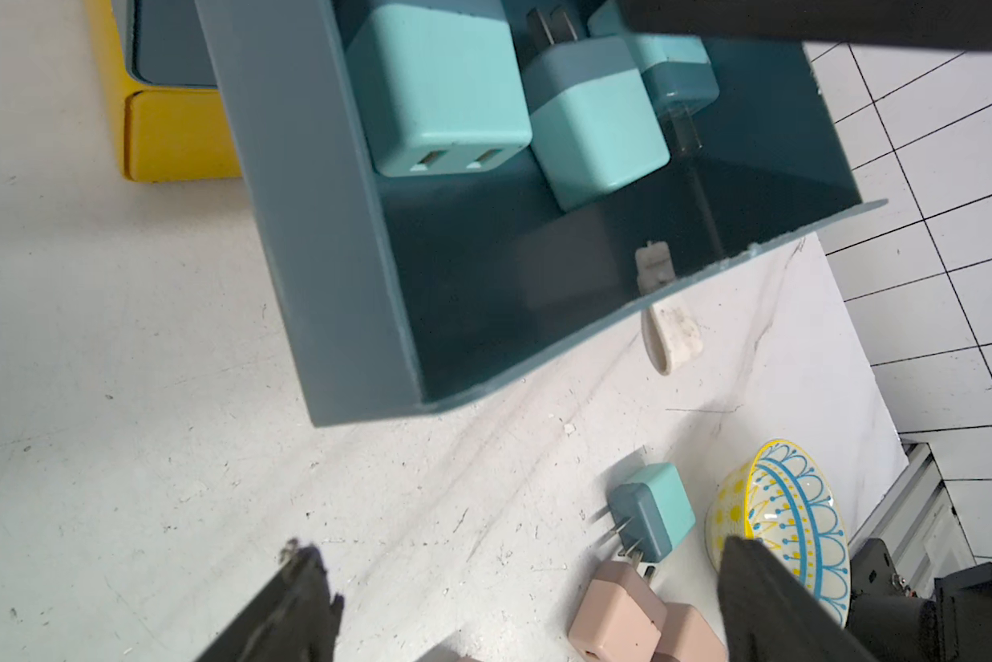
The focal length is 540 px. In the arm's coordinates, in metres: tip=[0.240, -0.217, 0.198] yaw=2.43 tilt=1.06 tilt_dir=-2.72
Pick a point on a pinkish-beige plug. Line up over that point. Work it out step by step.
Pinkish-beige plug: pixel (614, 631)
Where the gripper would land: (252, 543)
Gap right in the image: about 0.185 m
Gap up in the image: about -0.042 m
Image right, in the arm's axes = (cos(yaw), sin(yaw)) = (cos(2.43), sin(2.43)) = (-0.757, 0.653)
Image up, in the arm's axes = (-sin(yaw), cos(yaw)) = (-0.653, -0.757)
Move = gap right * image right + gap up * image up = 0.185 * (-0.757, 0.653) + (-0.042) * (-0.653, -0.757) = (-0.113, 0.153) m
Target = tip + move = (0.240, -0.217) + (-0.113, 0.153) = (0.127, -0.064) m
Length of the move = sqrt((-0.113)^2 + 0.153^2) = 0.190 m
Already lined up (within 0.02 m)? 0.190 >= 0.02, so no
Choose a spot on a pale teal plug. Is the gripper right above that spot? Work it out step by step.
Pale teal plug: pixel (598, 144)
Where the gripper would land: (252, 543)
Gap right in the image: about 0.036 m
Gap up in the image: about 0.102 m
Image right, in the arm's axes = (cos(yaw), sin(yaw)) = (cos(2.43), sin(2.43)) = (-0.757, 0.653)
Image up, in the arm's axes = (-sin(yaw), cos(yaw)) = (-0.653, -0.757)
Move = gap right * image right + gap up * image up = 0.036 * (-0.757, 0.653) + 0.102 * (-0.653, -0.757) = (-0.094, -0.054) m
Target = tip + move = (0.240, -0.217) + (-0.094, -0.054) = (0.146, -0.271) m
Length of the move = sqrt((-0.094)^2 + (-0.054)^2) = 0.108 m
Lined up (within 0.02 m)? 0.108 >= 0.02, so no
